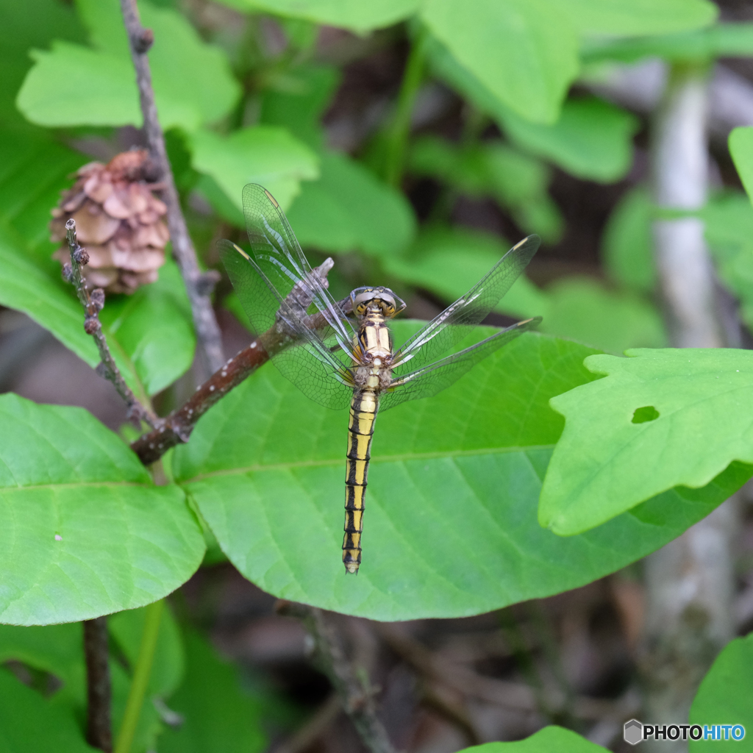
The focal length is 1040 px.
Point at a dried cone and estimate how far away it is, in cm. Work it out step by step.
Position in the image: (115, 222)
Edges: (110, 162), (122, 291)
Apparent size = √((122 − 110)² + (291 − 162)²) = 130 px
True size ≈ 2.1 cm
Distance = focal length × true size / apparent size = 1040 × 2.1 / 130 = 16.8 cm
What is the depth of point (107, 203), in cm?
16.7
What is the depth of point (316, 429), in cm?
16.0
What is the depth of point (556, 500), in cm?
12.7
